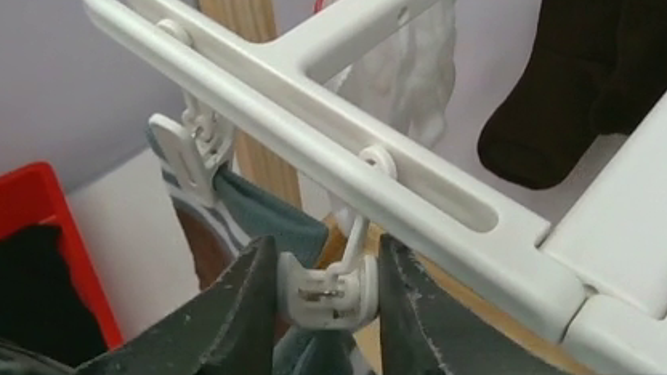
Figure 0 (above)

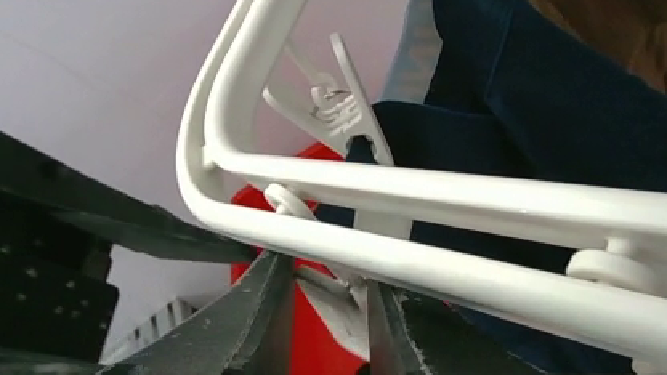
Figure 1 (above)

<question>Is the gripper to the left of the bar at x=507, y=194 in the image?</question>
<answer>yes</answer>
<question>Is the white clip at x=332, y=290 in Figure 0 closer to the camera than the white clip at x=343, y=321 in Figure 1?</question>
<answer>yes</answer>
